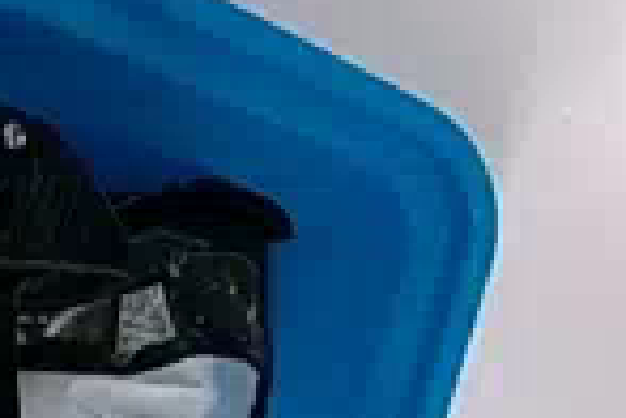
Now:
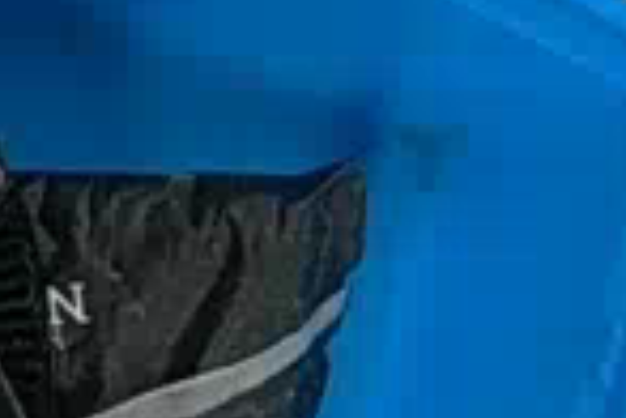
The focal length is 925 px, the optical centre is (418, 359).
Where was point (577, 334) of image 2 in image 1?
out of view
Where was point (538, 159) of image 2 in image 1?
[325, 247]
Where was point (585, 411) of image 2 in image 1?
out of view
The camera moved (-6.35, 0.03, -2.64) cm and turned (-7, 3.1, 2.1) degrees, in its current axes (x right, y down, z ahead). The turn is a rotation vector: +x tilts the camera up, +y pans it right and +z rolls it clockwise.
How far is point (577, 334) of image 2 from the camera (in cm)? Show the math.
Same point in image 1: out of view, so can't triangulate
Estimated depth ≈ 21.7 cm
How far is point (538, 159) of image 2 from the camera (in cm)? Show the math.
Same point in image 1: (325, 247)
Lens distortion: small
Corrected for the turn = (325, 247) rotated by (7, -3.1, -2.1) degrees = (265, 133)
Disparity in x = 265 − 538 = -273 px
Pixels from centre = 265 − 418 = -153 px
Depth = (focal length × move right − pixels from centre × move ahead) ÷ disparity = (925 × (-6.35) − (-153) × (-2.64)) ÷ (-273) = (-5873.75 − 403.92) ÷ (-273) = -6277.67 ÷ (-273) = 23.0 cm
